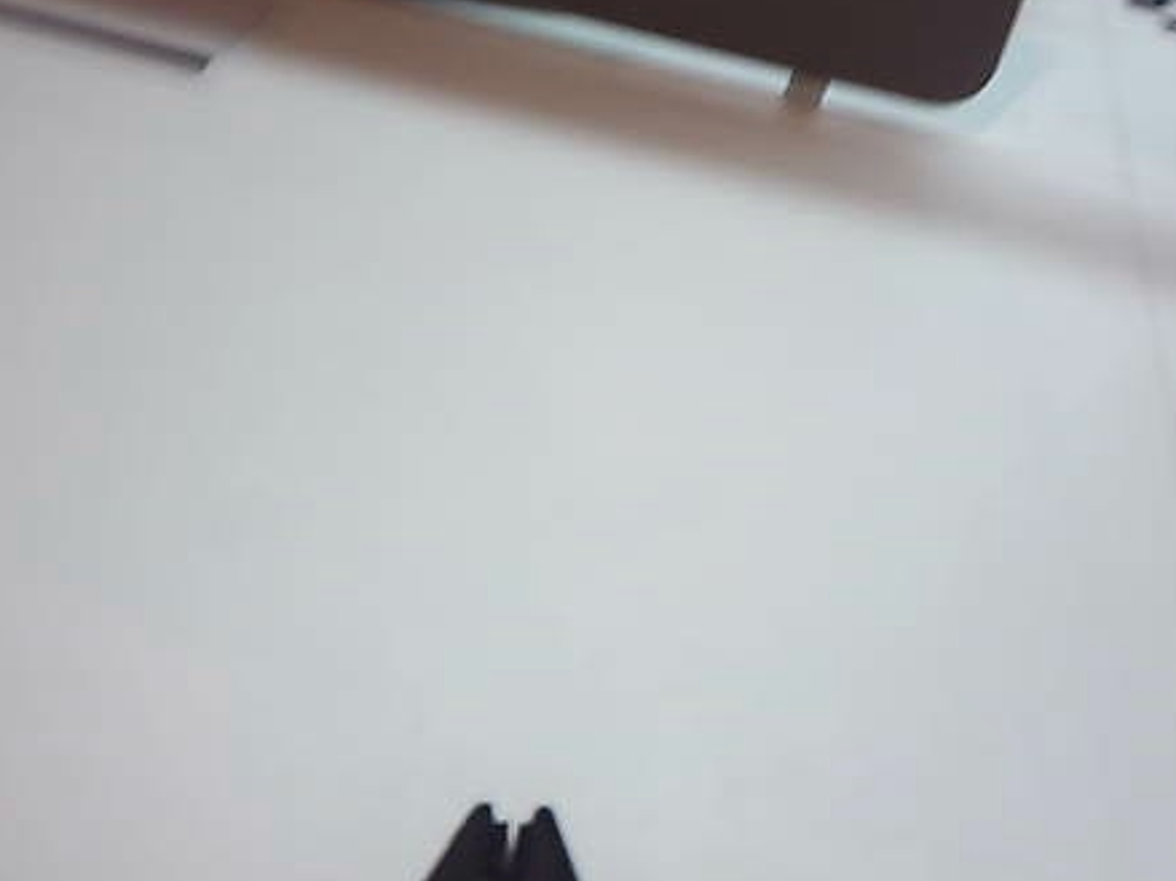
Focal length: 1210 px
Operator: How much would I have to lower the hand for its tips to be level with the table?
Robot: 0.254 metres.
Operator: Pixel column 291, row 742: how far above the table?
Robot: 0.000 metres.
